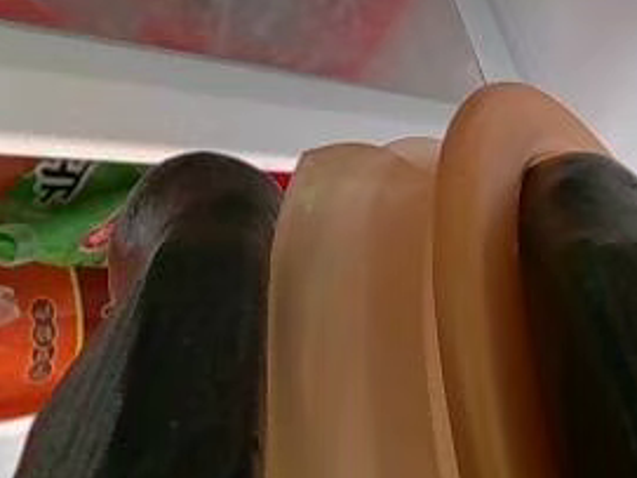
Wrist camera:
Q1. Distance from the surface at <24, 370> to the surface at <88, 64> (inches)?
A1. 8.9 inches

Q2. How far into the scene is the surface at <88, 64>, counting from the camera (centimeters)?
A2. 24.3 centimeters

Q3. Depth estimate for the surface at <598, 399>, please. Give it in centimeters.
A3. 6.4 centimeters

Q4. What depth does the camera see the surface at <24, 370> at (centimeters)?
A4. 43.0 centimeters

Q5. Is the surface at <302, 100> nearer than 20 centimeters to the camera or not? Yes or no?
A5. No

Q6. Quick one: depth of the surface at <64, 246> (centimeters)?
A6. 36.4 centimeters

